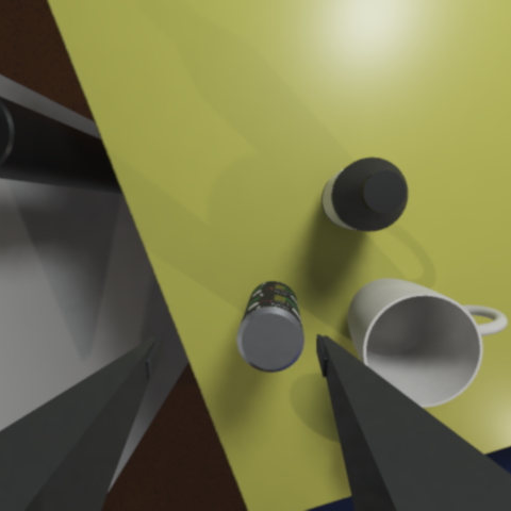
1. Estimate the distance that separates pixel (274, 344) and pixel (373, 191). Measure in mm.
137
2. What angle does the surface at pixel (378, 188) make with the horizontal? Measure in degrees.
0
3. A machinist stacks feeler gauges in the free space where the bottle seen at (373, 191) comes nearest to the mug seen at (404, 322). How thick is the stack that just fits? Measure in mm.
56
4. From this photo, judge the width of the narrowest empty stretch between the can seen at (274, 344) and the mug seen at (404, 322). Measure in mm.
50
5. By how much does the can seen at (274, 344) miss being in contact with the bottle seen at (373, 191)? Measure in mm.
83
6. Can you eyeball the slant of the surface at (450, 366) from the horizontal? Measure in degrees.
89
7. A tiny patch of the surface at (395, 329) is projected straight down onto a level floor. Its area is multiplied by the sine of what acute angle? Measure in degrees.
90
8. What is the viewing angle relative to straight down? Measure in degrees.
7
